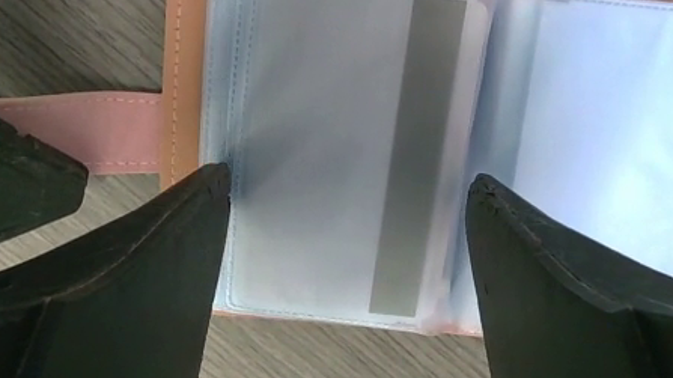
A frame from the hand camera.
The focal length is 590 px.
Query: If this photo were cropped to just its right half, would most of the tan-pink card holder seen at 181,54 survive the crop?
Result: no
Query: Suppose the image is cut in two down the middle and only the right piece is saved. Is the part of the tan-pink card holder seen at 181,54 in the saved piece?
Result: no
